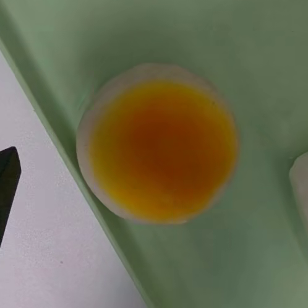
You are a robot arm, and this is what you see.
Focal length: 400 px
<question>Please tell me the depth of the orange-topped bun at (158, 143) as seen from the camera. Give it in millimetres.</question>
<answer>149 millimetres</answer>
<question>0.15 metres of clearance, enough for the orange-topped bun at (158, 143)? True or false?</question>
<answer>true</answer>
